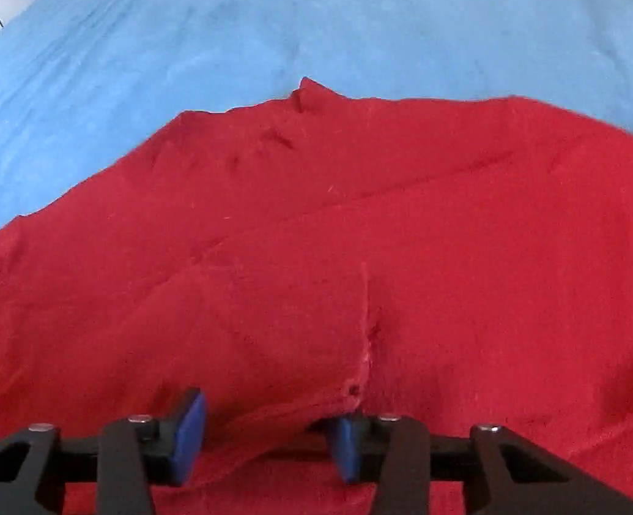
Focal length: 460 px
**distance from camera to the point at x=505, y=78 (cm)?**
25.6

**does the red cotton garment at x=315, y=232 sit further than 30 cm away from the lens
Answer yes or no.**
no

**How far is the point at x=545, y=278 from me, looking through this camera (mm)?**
152

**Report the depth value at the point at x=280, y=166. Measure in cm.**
21.0

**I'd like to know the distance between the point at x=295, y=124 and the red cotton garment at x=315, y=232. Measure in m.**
0.078

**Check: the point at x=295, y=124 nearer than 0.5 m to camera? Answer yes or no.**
yes

